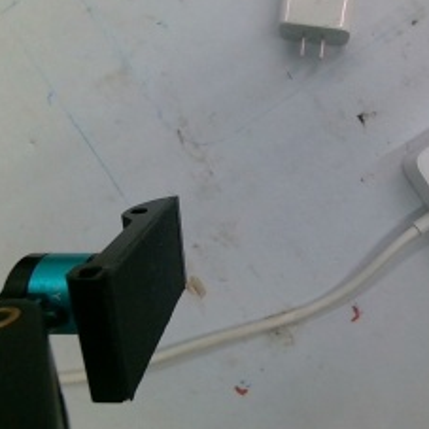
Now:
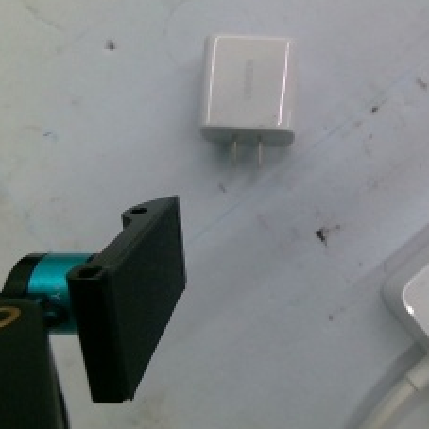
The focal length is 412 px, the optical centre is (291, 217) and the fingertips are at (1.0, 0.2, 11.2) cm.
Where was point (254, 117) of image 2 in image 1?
[321, 19]
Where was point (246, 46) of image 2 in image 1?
out of view
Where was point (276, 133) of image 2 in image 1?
[337, 33]
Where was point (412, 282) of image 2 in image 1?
[426, 151]
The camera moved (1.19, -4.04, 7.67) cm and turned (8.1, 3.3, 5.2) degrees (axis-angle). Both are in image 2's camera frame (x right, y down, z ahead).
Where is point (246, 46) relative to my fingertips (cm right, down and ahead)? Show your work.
In image 1: out of view, so can't triangulate
Depth by eye ≈ 20.1 cm
Right of the camera = (x - centre x) × depth / focal length = (246 - 291) × 20.1 / 412 = -2.2 cm
Down from the camera = (y - centre y) × depth / focal length = (46 - 217) × 20.1 / 412 = -8.3 cm
From the fingertips = (right, down, depth) - fingertips = (-2.2, -8.3, 20.1) - (1.0, 0.2, 11.2) = (-3.2, -8.5, 8.9) cm
Would the fingertips close on that exact spot? no
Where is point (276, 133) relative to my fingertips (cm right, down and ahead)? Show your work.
In image 1: (337, 33)
Lens distortion: small
Without the rotation = (337, 33) rotated by (-8.1, -3.3, -5.2) degrees = (298, 97)
Parallax in y = 97 - 133 = -36 px
Pixels from centre = 97 - 217 = -120 px
Depth = (focal length × move down - pixels from centre × move ahead) / parallax = (412 × (-4.04) - (-120) × 7.67) / (-36) = (-1664.48 - (-920.4)) / (-36) = -744.08 / (-36) = 20.7 cm
Right of the camera = (x - centre x) × depth / focal length = (276 - 291) × 20.7 / 412 = -0.8 cm
Down from the camera = (y - centre y) × depth / focal length = (133 - 217) × 20.7 / 412 = -4.2 cm
From the fingertips = (right, down, depth) - fingertips = (-0.8, -4.2, 20.7) - (1.0, 0.2, 11.2) = (-1.8, -4.4, 9.5) cm
Would the fingertips close on that exact spot? no
